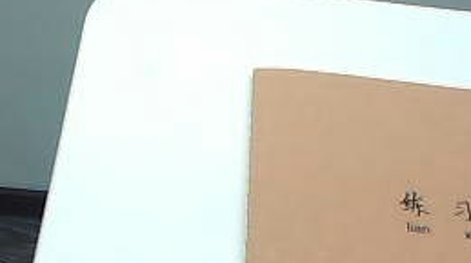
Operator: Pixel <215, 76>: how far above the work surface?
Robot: about 0 millimeters
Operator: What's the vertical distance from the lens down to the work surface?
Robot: about 276 millimeters
